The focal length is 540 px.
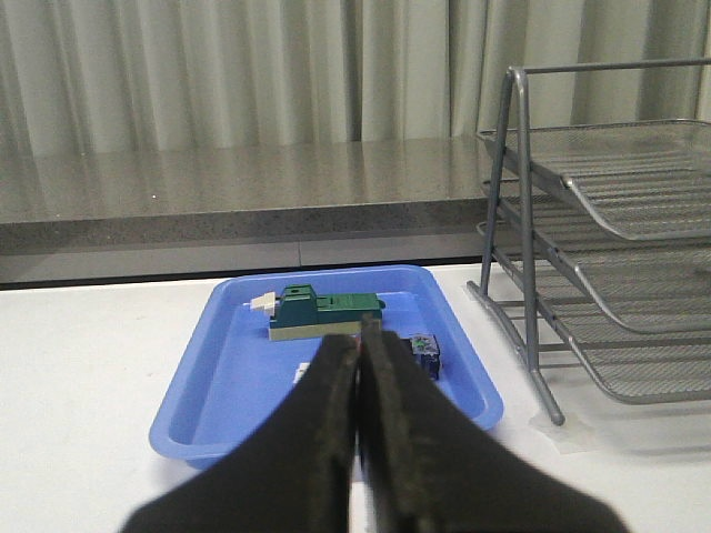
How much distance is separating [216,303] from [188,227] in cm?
16.3

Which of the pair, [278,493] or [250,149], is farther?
[250,149]

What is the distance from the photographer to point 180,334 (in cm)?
60.9

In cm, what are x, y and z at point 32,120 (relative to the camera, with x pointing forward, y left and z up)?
(122.9, 72.4, 27.1)

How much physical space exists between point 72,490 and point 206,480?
404 mm

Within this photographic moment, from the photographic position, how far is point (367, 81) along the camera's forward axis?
1.261 metres

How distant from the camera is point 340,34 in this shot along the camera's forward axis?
3.969 feet

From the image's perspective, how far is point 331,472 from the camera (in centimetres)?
7.1

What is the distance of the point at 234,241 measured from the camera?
74.2 centimetres

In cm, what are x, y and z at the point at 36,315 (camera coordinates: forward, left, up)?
(67.2, 39.1, -9.1)

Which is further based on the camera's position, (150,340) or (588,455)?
(150,340)

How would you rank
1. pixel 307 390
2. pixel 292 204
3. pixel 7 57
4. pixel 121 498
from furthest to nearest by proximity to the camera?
pixel 7 57, pixel 292 204, pixel 121 498, pixel 307 390

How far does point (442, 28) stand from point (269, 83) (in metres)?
0.411

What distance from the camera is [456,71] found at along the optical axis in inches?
50.18

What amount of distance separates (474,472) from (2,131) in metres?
1.481

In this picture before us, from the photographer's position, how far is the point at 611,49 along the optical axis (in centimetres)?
129.5

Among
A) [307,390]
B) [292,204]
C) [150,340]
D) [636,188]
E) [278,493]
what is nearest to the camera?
[278,493]

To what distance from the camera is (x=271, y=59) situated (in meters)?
1.236

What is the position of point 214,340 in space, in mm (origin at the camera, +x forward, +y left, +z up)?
(558, 144, -101)

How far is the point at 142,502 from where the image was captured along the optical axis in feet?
1.243

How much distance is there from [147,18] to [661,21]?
1.151m

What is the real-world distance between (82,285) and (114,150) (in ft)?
2.030

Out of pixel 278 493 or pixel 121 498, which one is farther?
pixel 121 498
